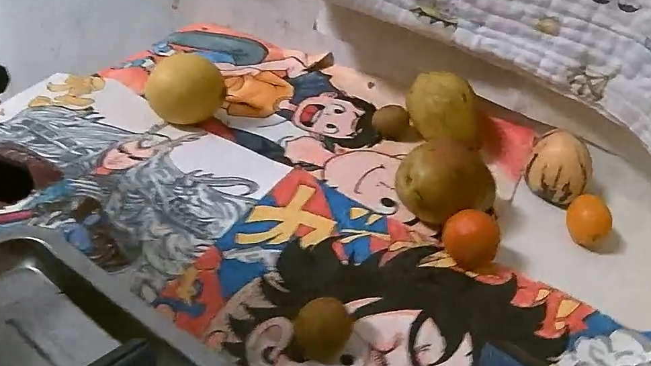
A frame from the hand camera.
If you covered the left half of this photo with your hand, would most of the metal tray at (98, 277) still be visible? No
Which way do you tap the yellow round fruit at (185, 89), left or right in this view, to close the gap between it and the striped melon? Right
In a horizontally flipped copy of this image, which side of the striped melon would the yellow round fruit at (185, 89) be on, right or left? Right
